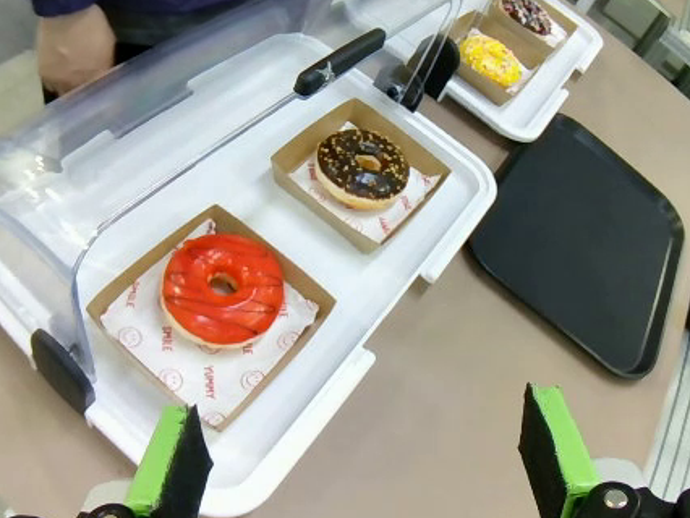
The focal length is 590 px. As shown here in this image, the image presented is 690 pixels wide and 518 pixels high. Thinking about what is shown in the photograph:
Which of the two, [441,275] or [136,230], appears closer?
[136,230]

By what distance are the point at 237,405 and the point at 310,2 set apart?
1.089 ft

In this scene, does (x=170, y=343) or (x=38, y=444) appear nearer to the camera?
(x=38, y=444)

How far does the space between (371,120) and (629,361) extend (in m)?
0.380

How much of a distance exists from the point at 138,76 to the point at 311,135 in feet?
0.742

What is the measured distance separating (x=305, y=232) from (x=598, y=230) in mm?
380

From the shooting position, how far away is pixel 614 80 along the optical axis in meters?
0.914

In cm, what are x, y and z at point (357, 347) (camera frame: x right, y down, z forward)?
(1.0, 7.0, 46.1)

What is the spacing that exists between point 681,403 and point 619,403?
314 millimetres

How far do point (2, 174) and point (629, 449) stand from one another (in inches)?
22.75

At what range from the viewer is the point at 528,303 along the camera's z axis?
0.566m

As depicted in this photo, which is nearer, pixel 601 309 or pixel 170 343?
pixel 170 343

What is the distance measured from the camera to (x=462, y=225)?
569 mm

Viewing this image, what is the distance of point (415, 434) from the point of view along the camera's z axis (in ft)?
1.511

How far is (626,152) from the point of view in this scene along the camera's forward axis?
0.796 meters

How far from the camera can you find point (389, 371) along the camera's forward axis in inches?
19.10

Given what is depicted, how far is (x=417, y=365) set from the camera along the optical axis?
0.497m

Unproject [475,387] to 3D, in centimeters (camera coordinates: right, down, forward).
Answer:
(11.5, 11.4, 50.2)

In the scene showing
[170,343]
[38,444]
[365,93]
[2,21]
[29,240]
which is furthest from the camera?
[2,21]

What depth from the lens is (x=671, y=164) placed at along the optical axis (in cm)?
83.1

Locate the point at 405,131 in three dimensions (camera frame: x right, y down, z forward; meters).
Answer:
(0.067, -0.138, 0.627)

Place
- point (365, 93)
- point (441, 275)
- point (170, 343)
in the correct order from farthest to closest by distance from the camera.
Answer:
1. point (365, 93)
2. point (441, 275)
3. point (170, 343)

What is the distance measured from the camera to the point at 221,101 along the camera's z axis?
0.354 meters
